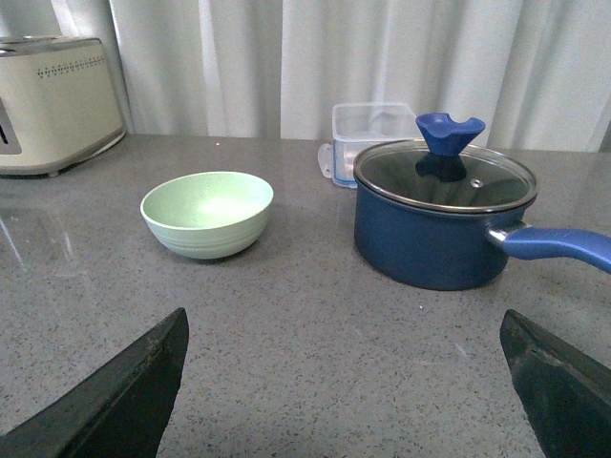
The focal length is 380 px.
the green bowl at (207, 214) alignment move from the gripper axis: 123 mm to the left and 132 mm down.
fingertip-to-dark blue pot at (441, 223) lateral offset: 100 mm to the right.
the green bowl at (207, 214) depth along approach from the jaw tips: 318 mm.
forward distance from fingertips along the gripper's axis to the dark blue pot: 193 mm.
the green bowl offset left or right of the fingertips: 123 mm to the left.
